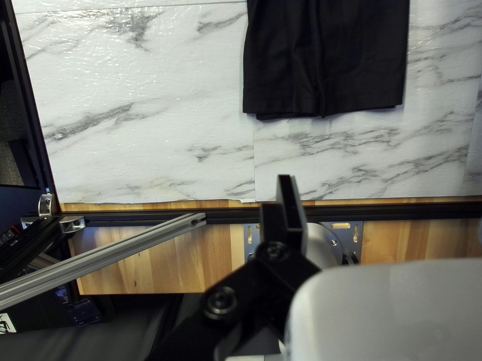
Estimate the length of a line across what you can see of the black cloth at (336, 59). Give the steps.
Physical span ≈ 21.0 cm
Edges: (243, 59), (406, 59)
Span in pixels = 406 - 243 = 163 px
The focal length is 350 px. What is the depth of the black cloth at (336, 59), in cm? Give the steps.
Distance from the camera = focal length · physical span / span in pixels = 350 · 21.0 / 163 = 45.1 cm
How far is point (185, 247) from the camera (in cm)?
57.9
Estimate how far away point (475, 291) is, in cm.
7.2
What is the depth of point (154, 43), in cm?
47.0
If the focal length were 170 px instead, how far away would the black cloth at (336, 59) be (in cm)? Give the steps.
Distance from the camera = focal length · physical span / span in pixels = 170 · 21.0 / 163 = 21.9 cm
